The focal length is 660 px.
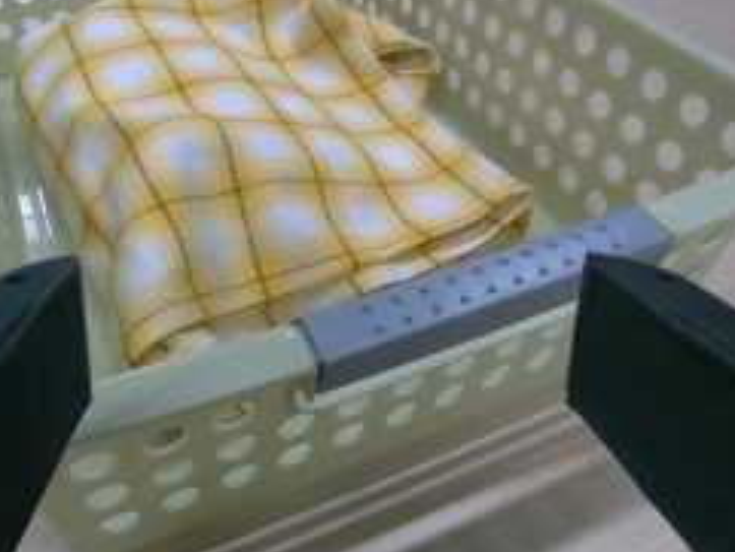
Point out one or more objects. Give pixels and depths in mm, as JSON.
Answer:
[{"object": "yellow checked cloth", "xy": [257, 138], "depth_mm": 214}]

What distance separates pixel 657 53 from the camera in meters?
0.205

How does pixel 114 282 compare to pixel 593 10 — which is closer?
pixel 114 282

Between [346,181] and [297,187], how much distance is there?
23 mm

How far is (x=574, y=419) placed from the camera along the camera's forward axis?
0.208 m

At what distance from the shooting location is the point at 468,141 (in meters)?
0.293

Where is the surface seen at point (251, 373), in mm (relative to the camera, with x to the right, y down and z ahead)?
(-20, 16, 111)

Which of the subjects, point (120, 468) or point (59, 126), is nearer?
point (120, 468)

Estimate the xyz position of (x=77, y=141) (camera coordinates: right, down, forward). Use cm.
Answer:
(-9.9, -4.6, 21.3)

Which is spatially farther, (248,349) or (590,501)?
(590,501)

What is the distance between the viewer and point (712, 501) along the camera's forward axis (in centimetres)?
7.9

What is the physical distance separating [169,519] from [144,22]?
19.0 centimetres

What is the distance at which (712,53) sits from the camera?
0.196 m

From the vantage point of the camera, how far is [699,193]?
0.500ft

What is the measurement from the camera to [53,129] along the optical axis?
223 millimetres

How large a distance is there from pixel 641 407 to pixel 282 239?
0.444ft

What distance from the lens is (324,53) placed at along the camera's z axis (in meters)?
0.288

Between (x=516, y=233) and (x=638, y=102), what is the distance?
0.199 feet
